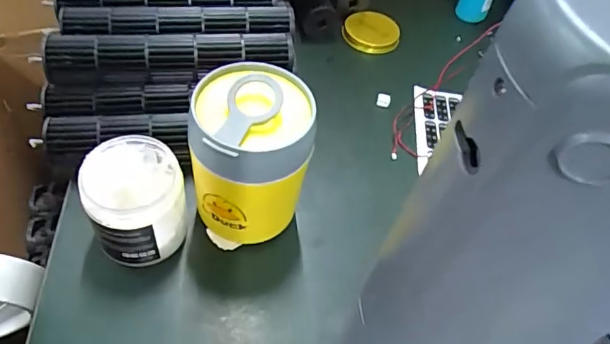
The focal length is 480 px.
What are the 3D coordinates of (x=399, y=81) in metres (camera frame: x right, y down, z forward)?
(0.110, -0.105, 0.556)

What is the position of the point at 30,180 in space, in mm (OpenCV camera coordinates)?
(-626, 20, 1060)

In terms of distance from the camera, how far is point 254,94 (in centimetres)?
33.8

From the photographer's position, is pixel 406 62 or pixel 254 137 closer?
pixel 254 137

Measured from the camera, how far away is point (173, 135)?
43.7 centimetres

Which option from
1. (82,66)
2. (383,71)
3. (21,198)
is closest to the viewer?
(82,66)

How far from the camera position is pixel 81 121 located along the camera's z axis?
419mm

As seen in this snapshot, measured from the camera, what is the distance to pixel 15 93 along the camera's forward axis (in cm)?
93.0

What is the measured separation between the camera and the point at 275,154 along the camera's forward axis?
0.313 metres

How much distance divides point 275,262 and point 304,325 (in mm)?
61

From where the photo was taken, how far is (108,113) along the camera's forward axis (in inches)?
17.19

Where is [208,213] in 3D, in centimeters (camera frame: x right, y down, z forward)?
(-7.8, 3.3, 38.3)

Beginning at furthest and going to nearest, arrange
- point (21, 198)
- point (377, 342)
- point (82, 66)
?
point (21, 198), point (82, 66), point (377, 342)

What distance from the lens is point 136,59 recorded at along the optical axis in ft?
1.421

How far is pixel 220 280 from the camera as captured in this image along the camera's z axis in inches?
15.39

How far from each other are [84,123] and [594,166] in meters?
0.407

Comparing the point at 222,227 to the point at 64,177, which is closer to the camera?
the point at 222,227

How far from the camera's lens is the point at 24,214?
106.7cm

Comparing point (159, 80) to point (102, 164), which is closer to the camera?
point (102, 164)

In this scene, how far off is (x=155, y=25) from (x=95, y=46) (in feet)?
0.208

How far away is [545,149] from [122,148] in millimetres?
324

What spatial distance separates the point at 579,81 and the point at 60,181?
1130 millimetres

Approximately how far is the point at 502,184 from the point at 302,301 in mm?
263
